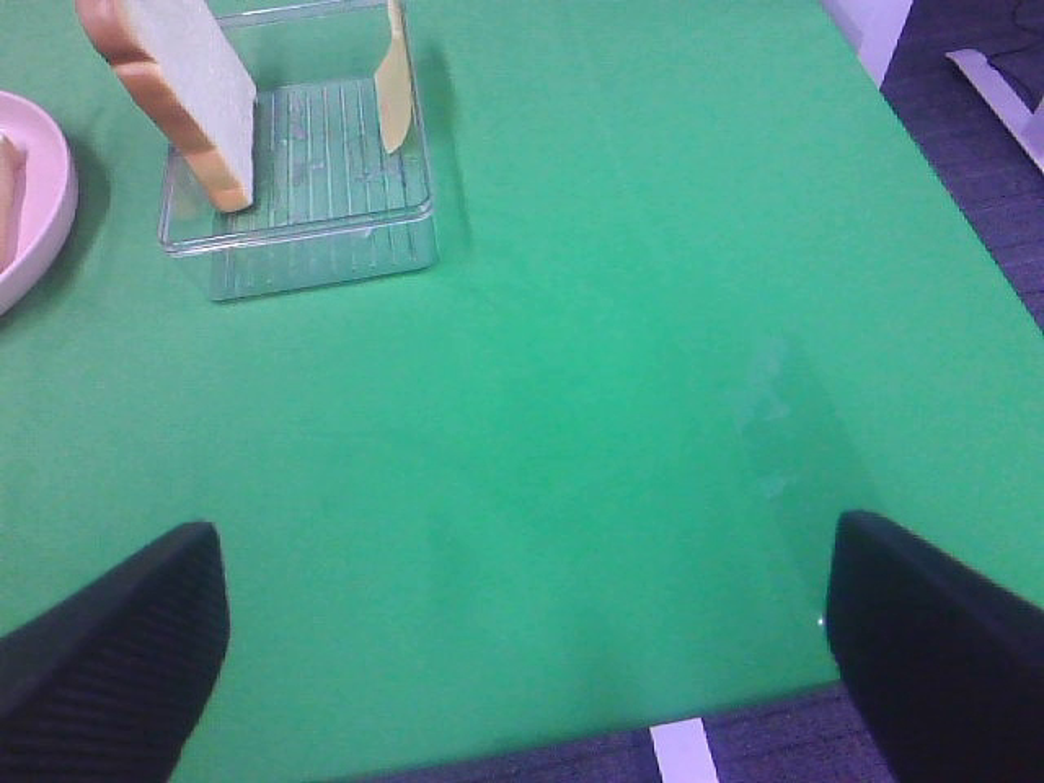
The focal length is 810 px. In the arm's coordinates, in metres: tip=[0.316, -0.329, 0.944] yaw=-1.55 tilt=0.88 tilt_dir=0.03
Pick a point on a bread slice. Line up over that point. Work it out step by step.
Bread slice: at (165, 48)
Spot straight below the gripper: (518, 724)
Error right in the image: about -0.165 m
Error up in the image: about 0.291 m
Image right, in the arm's axes = (cos(yaw), sin(yaw)) = (cos(-1.55), sin(-1.55)) = (0.021, -1.000)
Image up, in the arm's axes = (-sin(yaw), cos(yaw)) = (1.000, 0.021)
Move = error right * image right + error up * image up = -0.165 * (0.021, -1.000) + 0.291 * (1.000, 0.021) = (0.288, 0.171) m
Goal = tip + move = (0.316, -0.329) + (0.288, 0.171) = (0.604, -0.158) m
Distance to move = sqrt(0.288^2 + 0.171^2) = 0.335 m
Lined up before the move (within 0.02 m)? 0.335 >= 0.02, so no
